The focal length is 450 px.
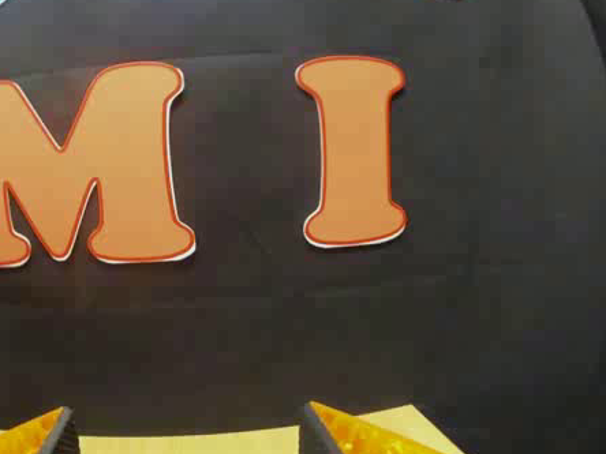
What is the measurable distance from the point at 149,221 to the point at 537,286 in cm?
72.7

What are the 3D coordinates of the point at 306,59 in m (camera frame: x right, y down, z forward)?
(0.017, -0.271, 0.592)

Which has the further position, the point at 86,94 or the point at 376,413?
the point at 376,413

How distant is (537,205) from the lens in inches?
28.77

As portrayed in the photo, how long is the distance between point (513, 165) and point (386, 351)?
417mm

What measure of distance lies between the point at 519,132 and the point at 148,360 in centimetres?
75.5

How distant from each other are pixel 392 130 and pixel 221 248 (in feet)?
1.051

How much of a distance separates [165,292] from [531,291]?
0.679 meters

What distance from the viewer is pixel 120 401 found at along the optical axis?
2.045 ft

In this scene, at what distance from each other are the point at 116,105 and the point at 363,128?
0.347 m

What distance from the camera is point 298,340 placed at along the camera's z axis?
665mm

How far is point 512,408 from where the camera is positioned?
2.639 feet

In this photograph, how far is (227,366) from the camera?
2.126ft

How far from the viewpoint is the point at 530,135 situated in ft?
2.304

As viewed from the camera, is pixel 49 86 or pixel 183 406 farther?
pixel 183 406

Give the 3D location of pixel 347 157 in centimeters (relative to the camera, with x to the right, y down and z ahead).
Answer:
(6.6, -11.0, 61.5)

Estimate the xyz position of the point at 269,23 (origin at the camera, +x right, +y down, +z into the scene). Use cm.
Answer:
(-3.1, -33.5, 57.8)

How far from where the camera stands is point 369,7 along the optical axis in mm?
608

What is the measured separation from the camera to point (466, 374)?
78.2 centimetres

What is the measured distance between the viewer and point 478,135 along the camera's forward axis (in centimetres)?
67.6

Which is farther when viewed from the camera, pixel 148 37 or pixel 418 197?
pixel 418 197
